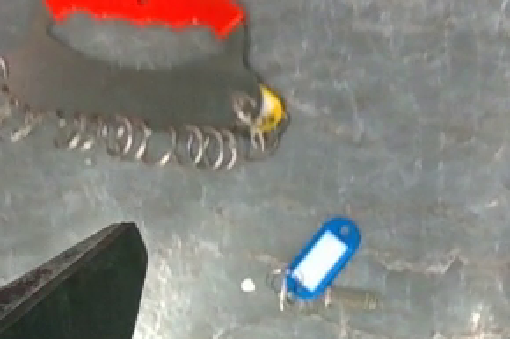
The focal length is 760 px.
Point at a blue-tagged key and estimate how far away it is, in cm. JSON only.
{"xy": [329, 248], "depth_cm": 40.4}
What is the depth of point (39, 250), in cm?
41.4
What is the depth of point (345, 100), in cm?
41.8
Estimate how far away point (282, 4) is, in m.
0.426
